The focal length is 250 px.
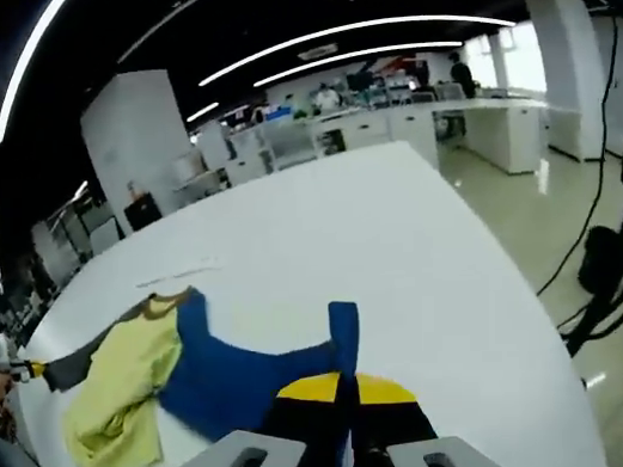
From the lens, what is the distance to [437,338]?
0.184 meters

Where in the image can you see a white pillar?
(124, 147)

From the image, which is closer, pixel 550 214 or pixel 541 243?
pixel 541 243

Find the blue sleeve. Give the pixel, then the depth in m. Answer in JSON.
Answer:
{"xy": [232, 374], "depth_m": 0.217}

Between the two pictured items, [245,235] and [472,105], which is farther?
[472,105]

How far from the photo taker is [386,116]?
197.2 centimetres

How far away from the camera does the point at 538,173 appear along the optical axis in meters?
1.846

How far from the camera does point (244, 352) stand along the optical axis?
0.795 ft

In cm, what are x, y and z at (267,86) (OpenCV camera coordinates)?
(-104.5, -323.1, 486.7)

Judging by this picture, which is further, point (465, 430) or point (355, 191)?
point (355, 191)

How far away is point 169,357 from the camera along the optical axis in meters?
0.257

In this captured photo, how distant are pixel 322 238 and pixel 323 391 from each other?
30.9 cm

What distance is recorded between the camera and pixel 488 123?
6.896 ft

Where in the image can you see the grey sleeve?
(71, 368)

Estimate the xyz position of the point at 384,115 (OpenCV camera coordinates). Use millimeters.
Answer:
(600, -1041, 1974)

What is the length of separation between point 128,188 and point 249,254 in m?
2.801

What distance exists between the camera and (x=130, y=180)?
236.3 cm

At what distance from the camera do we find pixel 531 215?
1399 mm

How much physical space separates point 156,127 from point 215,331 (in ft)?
11.462

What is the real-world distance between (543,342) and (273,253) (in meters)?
0.377
